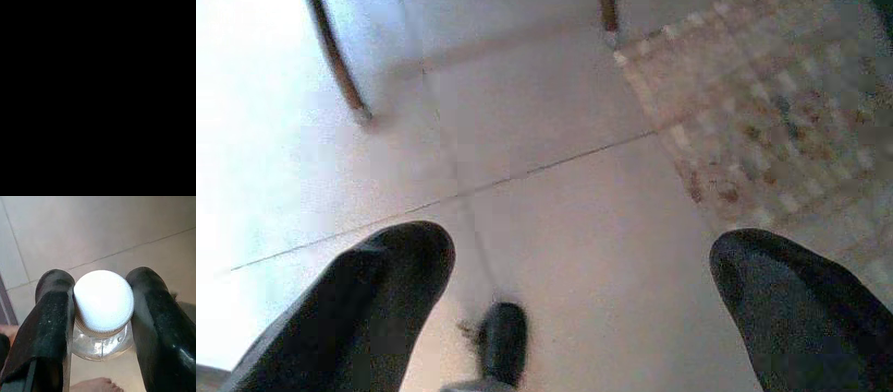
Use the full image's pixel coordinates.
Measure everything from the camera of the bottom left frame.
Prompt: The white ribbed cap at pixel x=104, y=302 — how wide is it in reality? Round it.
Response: It measures about 2 cm.

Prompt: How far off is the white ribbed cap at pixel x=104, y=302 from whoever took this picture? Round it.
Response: The depth is 8 cm.

